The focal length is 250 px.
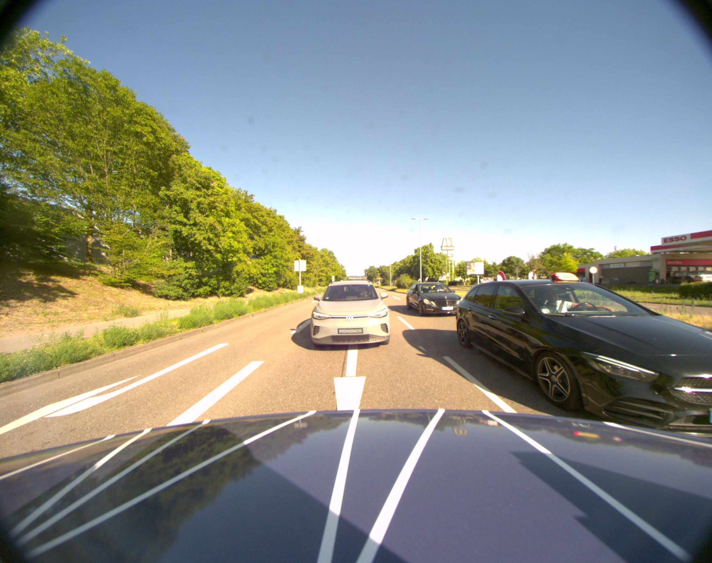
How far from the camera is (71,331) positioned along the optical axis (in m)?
8.29

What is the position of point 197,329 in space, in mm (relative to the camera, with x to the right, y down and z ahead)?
(-5457, 1543, 8550)

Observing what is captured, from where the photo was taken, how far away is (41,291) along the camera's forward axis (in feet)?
32.8

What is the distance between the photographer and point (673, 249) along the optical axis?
108 ft

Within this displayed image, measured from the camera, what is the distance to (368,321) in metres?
5.52

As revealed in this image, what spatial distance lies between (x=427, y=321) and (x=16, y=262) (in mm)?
18134

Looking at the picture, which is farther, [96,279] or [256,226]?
[256,226]

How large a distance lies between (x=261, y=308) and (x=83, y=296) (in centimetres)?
741

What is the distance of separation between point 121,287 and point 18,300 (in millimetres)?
4101

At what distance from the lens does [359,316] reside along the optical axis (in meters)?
5.51

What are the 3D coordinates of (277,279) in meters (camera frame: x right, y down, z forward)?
(-9.79, -0.63, 30.45)

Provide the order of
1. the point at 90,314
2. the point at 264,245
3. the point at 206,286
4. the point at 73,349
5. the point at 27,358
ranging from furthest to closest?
the point at 264,245
the point at 206,286
the point at 90,314
the point at 73,349
the point at 27,358

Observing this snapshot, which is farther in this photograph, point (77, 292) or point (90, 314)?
point (77, 292)

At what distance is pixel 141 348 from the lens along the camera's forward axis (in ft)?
21.1

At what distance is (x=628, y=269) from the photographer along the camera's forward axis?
38.8 metres

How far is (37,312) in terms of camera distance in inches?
348

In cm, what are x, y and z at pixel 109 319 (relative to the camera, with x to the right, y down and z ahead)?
(-984, 140, 991)

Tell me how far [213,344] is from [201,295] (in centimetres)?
1122

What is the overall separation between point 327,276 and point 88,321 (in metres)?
67.4

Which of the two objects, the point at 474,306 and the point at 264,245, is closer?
the point at 474,306

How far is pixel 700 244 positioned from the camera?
2780 centimetres

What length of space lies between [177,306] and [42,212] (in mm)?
6579

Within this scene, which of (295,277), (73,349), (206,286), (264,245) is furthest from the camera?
(295,277)
